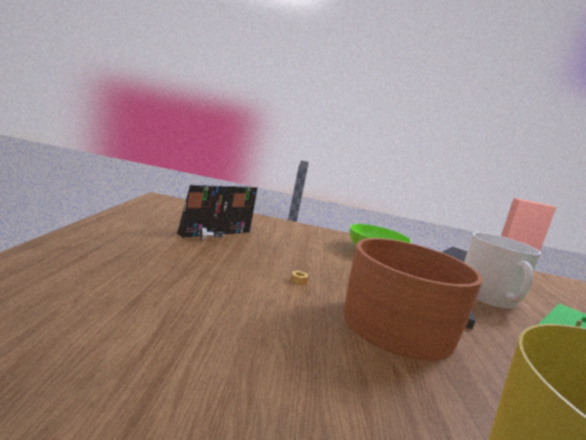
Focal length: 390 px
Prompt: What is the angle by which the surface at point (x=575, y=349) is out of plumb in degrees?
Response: 2

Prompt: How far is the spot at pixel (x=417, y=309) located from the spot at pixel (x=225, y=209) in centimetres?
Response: 35.0

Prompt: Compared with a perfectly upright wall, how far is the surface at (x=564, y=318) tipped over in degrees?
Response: 90

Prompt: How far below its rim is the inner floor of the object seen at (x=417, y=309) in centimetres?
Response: 7.5

